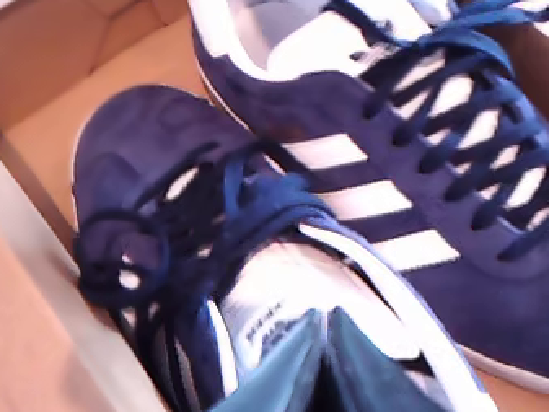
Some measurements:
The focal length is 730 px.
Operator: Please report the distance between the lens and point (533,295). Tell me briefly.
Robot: From the lens, point (533,295) is about 27.4 cm away.
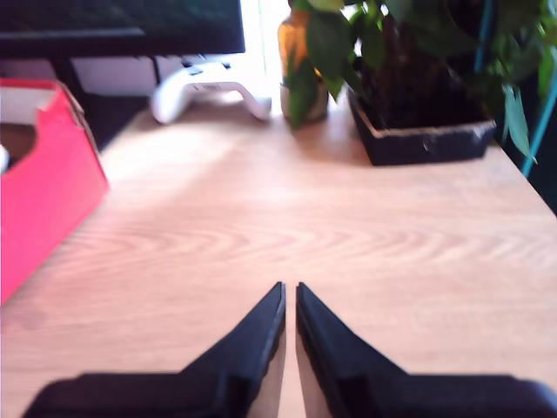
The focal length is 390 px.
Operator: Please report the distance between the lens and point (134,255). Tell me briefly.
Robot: From the lens, point (134,255) is about 33.3 cm away.
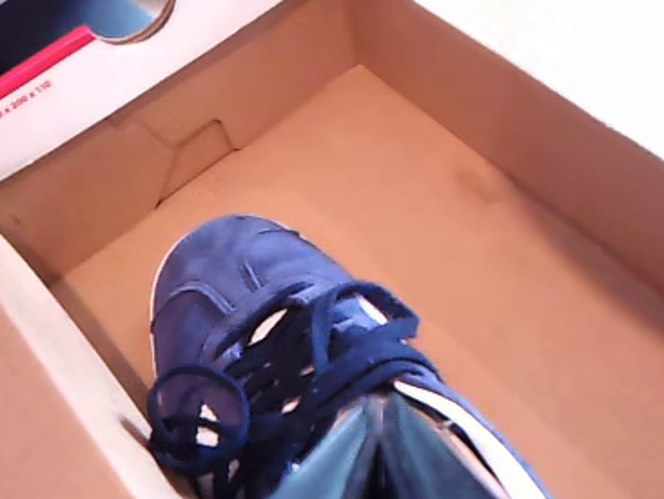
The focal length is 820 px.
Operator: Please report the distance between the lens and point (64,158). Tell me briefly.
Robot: From the lens, point (64,158) is about 35.9 cm away.
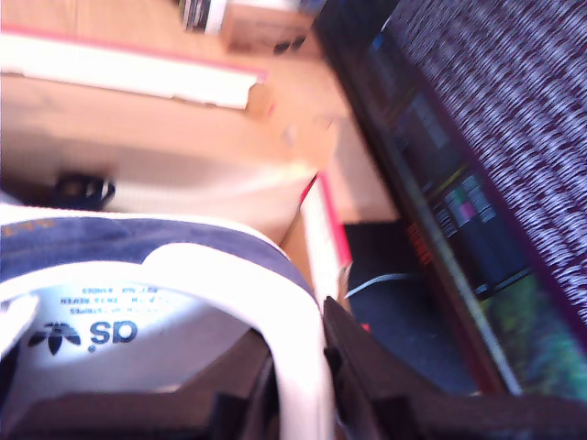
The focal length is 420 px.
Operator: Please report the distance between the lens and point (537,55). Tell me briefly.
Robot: From the lens, point (537,55) is about 23.5 cm away.
